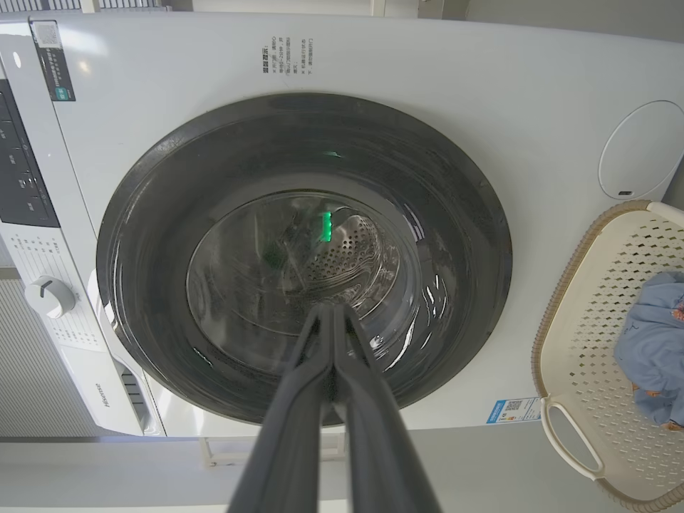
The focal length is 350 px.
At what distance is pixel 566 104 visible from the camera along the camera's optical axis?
1.128 ft

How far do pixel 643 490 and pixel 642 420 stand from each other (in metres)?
0.10

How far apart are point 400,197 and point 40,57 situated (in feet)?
1.12

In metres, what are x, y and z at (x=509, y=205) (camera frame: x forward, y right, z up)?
(0.395, 0.182, 0.056)

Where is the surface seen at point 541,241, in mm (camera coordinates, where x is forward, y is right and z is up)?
(425, 234, 18)

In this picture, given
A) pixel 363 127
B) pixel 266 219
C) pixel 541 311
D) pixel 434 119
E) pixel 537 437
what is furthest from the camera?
pixel 537 437

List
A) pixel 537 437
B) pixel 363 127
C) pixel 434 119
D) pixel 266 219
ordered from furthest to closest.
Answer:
pixel 537 437, pixel 266 219, pixel 434 119, pixel 363 127

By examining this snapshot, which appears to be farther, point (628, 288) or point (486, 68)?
point (628, 288)

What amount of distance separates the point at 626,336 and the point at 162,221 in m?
0.54

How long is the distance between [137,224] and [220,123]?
0.13 metres

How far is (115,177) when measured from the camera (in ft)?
1.09

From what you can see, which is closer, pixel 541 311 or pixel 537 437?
pixel 541 311

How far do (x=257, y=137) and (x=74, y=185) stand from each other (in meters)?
0.20

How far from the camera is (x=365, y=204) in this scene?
1.227 ft

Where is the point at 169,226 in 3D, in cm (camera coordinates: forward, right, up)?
(34.4, -17.5, 3.0)

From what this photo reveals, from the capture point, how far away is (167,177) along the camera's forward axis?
30.3cm

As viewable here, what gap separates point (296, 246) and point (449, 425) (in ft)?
1.31

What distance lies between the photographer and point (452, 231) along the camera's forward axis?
36.3 cm

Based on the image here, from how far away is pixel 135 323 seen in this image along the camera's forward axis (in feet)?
1.26

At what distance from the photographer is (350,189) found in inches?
13.99

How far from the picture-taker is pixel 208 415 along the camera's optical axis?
0.53 m

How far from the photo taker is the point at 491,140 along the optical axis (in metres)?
0.35
